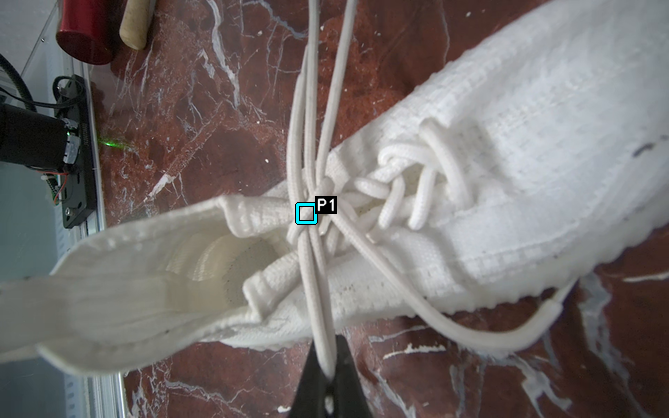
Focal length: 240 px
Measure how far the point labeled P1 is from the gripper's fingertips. approximately 5.4cm
